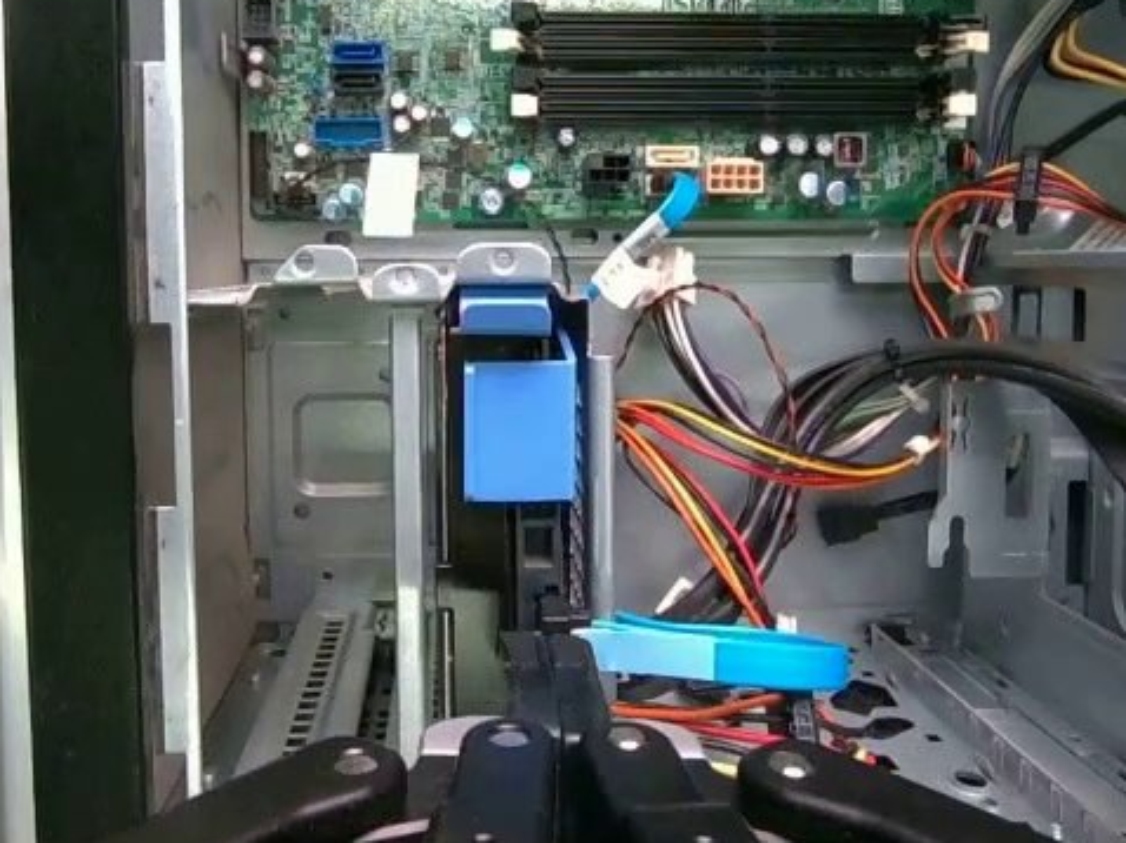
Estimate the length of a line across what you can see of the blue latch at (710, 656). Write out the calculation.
Physical span ≈ 1.1 cm
Edge pixels: (708, 681), (714, 625)
Span in pixels = √((714 - 708)² + (681 - 625)²) = 56 px
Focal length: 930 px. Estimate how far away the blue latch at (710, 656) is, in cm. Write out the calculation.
Distance = focal length · physical span / span in pixels = 930 · 1.1 / 56 = 18.3 cm
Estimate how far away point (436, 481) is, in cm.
17.8
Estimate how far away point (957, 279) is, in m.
0.30
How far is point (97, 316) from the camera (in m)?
0.15
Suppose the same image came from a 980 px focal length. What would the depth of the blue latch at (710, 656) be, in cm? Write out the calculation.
Distance = focal length · physical span / span in pixels = 980 · 1.1 / 56 = 19.2 cm
